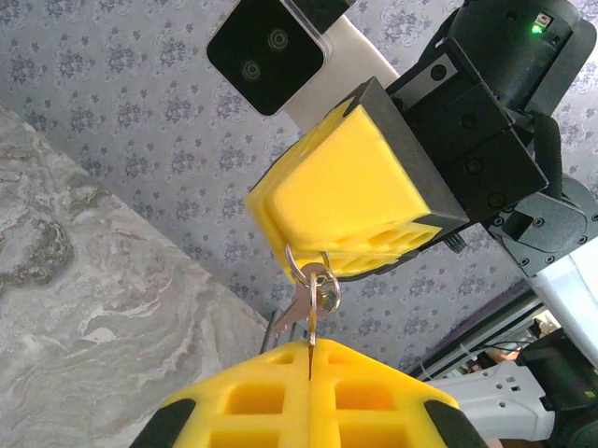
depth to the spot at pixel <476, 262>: 63 centimeters
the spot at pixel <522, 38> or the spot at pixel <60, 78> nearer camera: the spot at pixel <522, 38>
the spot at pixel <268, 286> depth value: 67 centimeters
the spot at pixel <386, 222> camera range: 8 centimeters
